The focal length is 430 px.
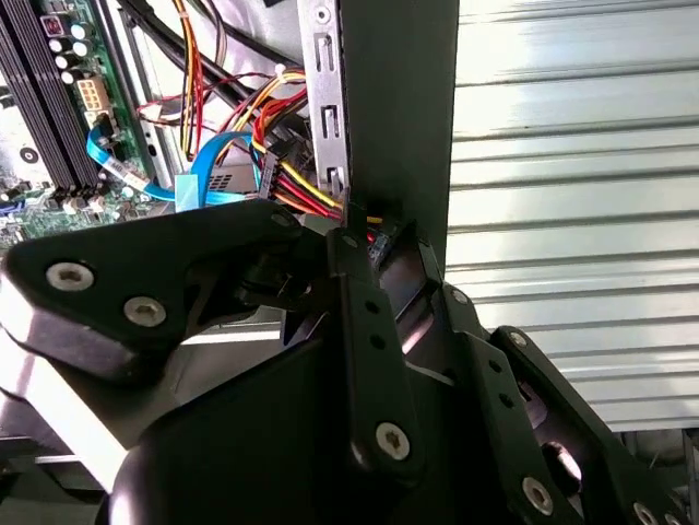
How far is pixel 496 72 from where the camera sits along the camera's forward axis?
30.1cm

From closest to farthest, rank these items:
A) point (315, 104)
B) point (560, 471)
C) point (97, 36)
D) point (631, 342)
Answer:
1. point (560, 471)
2. point (315, 104)
3. point (97, 36)
4. point (631, 342)

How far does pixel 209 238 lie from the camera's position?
92 millimetres

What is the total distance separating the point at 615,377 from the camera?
471 mm

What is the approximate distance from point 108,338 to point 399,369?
0.160 ft

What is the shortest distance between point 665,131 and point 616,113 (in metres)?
0.04

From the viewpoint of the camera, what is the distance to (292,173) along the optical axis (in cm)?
15.5

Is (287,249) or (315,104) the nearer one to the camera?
(287,249)

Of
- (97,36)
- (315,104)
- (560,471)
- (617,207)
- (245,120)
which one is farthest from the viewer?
(617,207)

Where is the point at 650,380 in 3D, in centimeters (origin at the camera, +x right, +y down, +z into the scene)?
(33.5, 13.2, 47.3)

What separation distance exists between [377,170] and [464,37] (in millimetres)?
189

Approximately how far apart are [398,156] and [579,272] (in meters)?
0.32

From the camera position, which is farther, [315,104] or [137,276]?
[315,104]

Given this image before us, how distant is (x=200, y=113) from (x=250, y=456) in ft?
0.72

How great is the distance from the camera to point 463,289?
1.329ft

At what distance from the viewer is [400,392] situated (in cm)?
7.5

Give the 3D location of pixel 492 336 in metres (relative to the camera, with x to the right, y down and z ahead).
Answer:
(0.040, 0.021, 0.120)

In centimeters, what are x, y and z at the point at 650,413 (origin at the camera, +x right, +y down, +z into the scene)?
(35.7, 18.1, 50.4)

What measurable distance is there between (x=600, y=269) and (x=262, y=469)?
414mm

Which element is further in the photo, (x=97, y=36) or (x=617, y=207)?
(x=617, y=207)

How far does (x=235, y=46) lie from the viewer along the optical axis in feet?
0.93

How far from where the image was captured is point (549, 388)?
4.06 inches

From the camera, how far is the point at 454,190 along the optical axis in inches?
13.85
